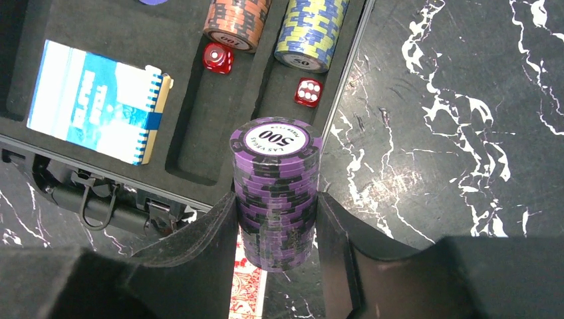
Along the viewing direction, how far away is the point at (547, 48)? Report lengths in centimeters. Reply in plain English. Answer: It's about 23.9 centimeters away.
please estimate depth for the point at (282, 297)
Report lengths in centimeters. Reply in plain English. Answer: That's 26.9 centimeters.
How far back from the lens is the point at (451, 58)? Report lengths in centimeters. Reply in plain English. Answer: Close to 24.4 centimeters.
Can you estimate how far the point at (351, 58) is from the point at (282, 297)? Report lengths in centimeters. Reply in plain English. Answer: My estimate is 21.6 centimeters.
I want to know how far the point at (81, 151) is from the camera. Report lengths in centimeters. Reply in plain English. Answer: 21.4 centimeters.
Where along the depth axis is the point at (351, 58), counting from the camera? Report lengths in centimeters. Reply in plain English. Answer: About 19.9 centimeters from the camera.
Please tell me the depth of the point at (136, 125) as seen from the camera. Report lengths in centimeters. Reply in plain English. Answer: I'd say 19.7 centimeters.
